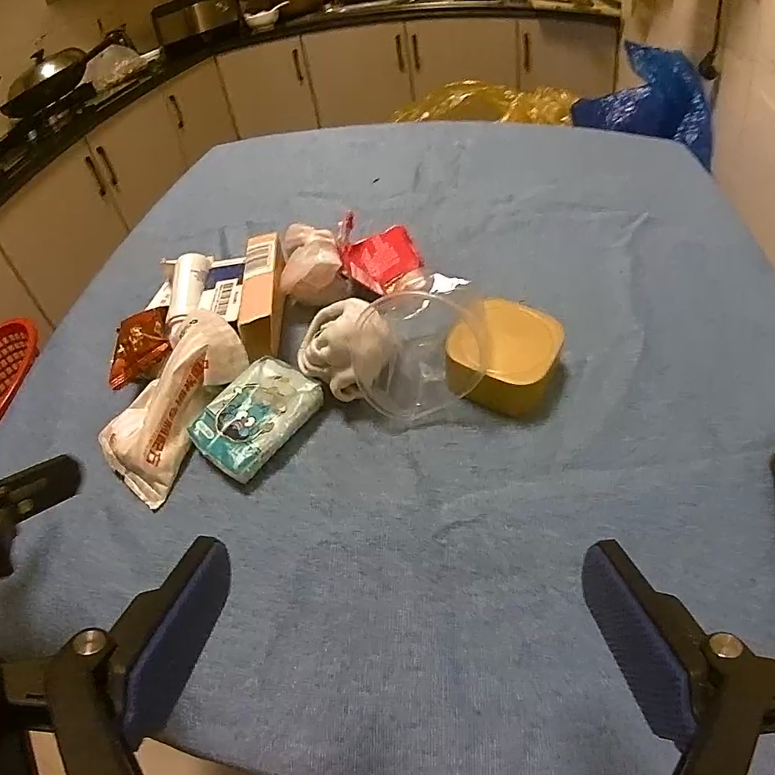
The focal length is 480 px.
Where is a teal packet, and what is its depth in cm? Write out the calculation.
Position in the image: (259, 411)
Edges: (210, 461), (297, 370)
Size in the image = sqrt((297 - 210)**2 + (461 - 370)**2) = 126 px
Real size ~ 7.8 cm
Distance = focal length * real size / size in the image = 480 * 7.8 / 126 = 29.7 cm
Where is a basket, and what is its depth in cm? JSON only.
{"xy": [3, 354], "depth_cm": 44.5}
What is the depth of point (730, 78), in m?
0.516
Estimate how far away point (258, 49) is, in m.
1.329
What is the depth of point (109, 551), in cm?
25.4
